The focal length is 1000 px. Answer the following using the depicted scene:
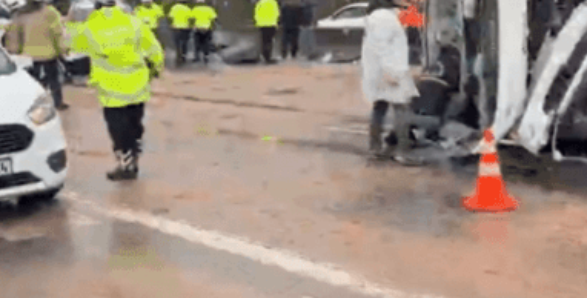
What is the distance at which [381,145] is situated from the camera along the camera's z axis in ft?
29.1

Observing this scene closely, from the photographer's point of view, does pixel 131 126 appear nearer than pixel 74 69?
Yes

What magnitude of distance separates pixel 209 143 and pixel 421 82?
90.9 inches

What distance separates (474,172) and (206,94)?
26.0 ft

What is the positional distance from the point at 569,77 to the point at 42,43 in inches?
275

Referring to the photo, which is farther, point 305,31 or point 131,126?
point 305,31

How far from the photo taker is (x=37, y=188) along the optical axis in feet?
22.6

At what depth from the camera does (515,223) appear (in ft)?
20.9

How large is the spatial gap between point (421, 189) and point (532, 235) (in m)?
1.61

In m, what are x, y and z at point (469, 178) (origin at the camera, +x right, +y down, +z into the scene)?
(1.40, 0.24, 7.93)

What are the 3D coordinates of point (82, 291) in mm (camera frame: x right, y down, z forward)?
(-1078, 726, 5283)

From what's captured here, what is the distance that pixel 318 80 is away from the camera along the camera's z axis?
17.5 m

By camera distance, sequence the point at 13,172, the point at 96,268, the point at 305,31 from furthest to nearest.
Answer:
the point at 305,31 → the point at 13,172 → the point at 96,268

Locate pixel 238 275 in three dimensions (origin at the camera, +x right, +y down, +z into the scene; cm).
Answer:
(-29, 67, 542)

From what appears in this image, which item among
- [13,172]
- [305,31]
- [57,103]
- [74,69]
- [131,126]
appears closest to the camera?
[13,172]

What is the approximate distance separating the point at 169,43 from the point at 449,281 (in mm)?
20365

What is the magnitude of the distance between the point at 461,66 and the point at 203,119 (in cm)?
432

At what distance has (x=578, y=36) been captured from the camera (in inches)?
309

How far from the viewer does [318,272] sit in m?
5.41

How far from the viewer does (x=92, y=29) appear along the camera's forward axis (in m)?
7.81

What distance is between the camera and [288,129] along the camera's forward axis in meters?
11.2

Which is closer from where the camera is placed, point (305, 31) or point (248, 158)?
point (248, 158)

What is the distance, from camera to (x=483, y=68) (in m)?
8.44
